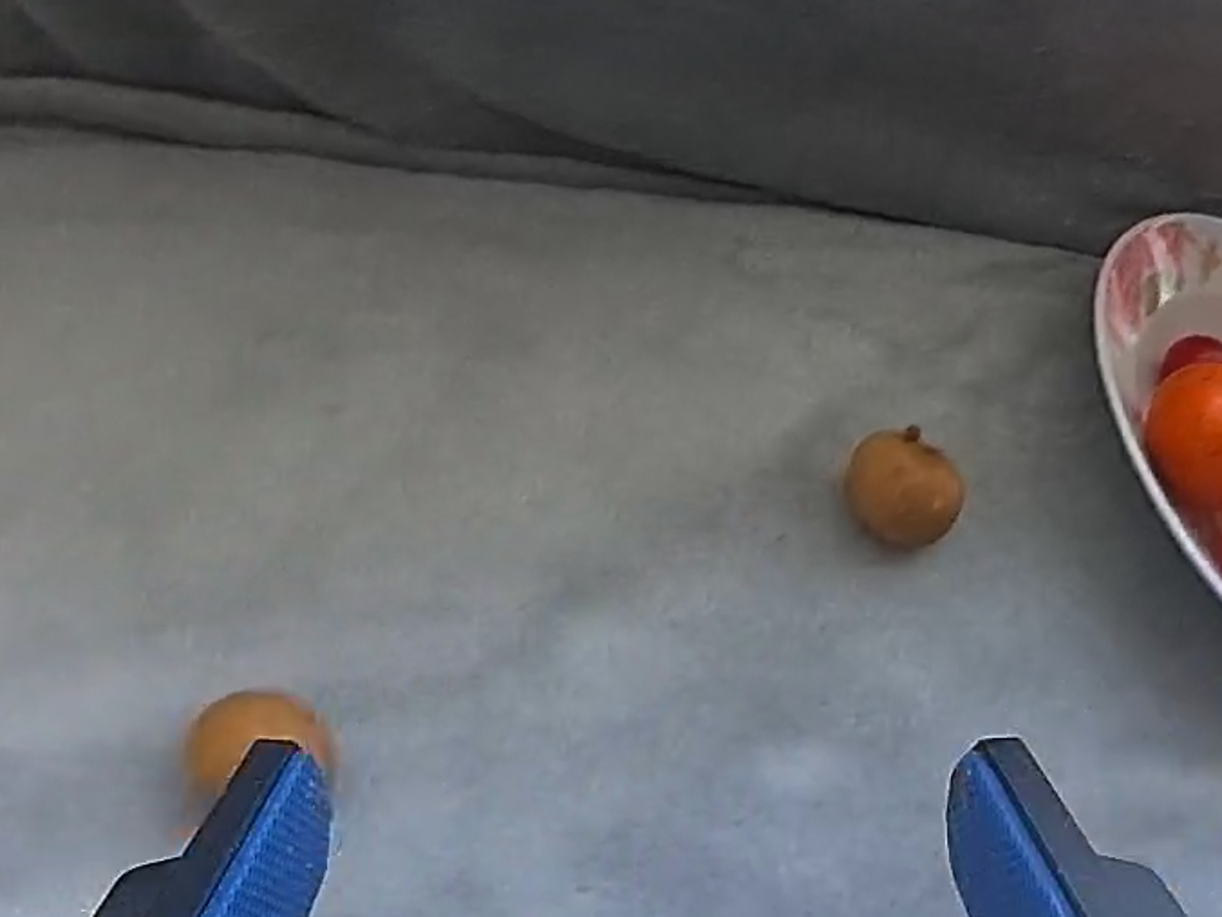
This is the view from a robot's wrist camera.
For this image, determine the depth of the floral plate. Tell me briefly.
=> Roughly 315 mm from the viewpoint.
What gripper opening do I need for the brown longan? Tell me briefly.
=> It's about 31 mm across.
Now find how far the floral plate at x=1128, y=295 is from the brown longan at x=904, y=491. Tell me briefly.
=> Just about 120 mm.
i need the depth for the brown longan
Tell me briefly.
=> It's roughly 258 mm from the lens.
